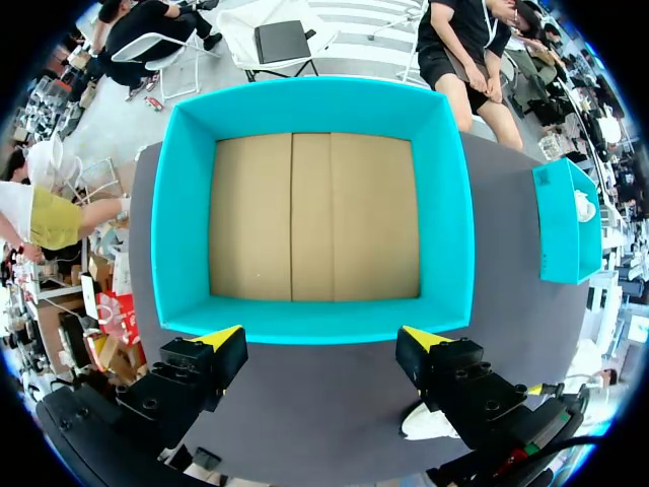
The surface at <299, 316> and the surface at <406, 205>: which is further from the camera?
Of the surface at <299, 316> and the surface at <406, 205>, the camera is farther from the surface at <406, 205>.
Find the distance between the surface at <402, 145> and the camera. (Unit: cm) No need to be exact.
From the lens, the surface at <402, 145> is about 33cm away.
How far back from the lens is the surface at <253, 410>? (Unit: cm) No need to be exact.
The distance from the camera to the surface at <253, 410> comes out to 34cm.
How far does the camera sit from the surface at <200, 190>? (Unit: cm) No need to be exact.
The surface at <200, 190> sits 30cm from the camera.
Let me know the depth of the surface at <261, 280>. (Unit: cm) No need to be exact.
From the viewpoint of this photo, the surface at <261, 280> is 33cm away.
